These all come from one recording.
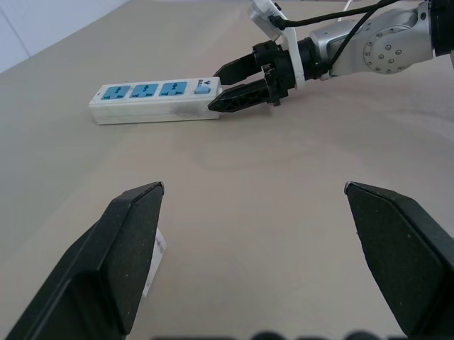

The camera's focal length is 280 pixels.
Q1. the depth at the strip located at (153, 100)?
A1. 35.3 centimetres

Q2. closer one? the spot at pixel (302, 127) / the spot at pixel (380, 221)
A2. the spot at pixel (380, 221)

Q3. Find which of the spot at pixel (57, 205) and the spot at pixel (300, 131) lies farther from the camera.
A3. the spot at pixel (300, 131)

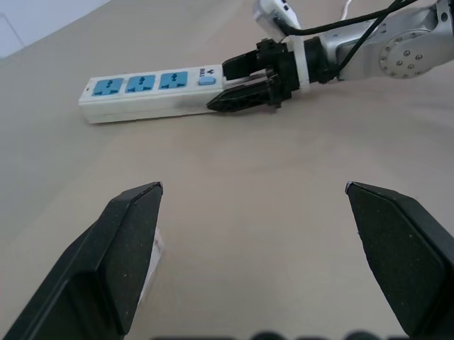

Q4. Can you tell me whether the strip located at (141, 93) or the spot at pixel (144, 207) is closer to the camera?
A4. the spot at pixel (144, 207)

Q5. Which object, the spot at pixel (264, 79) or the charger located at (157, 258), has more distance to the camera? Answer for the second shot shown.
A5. the spot at pixel (264, 79)

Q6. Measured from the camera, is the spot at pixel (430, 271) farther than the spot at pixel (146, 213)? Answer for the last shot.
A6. no

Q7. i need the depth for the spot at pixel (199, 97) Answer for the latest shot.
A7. 32.9 centimetres

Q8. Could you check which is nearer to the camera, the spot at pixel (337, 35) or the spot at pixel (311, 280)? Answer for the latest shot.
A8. the spot at pixel (311, 280)

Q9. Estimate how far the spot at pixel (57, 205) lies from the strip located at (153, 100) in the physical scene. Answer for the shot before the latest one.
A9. 16.3 centimetres

